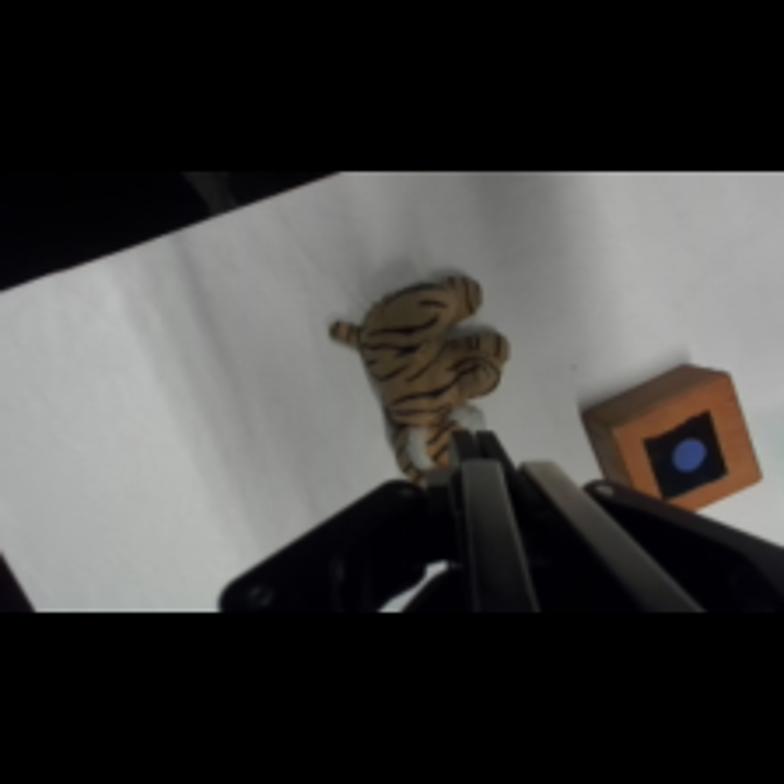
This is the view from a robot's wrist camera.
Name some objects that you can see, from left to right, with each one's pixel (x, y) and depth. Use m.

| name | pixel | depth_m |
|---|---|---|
| tiger plush toy | [421, 372] | 0.251 |
| orange wooden box | [621, 432] | 0.283 |

